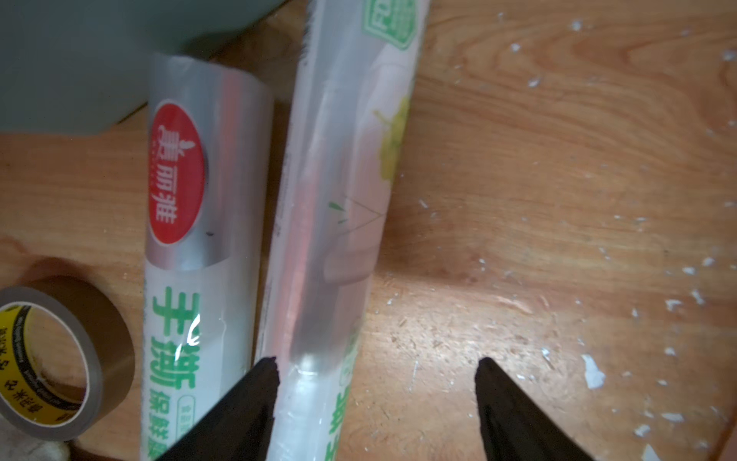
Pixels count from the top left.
Operator: Is the plastic-wrap roll at [211, 104] less than 60 millimetres away from the gripper tips or not? Yes or no?
Robot: No.
